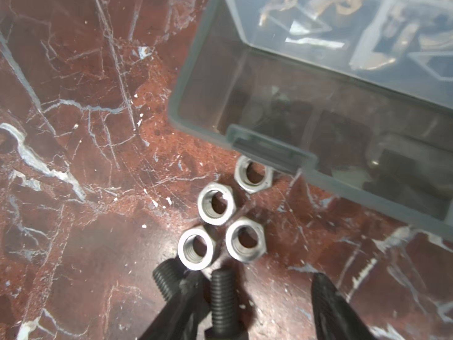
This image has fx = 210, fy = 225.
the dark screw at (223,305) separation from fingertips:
4 cm
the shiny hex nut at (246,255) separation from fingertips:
3 cm
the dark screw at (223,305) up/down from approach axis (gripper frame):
3 cm down
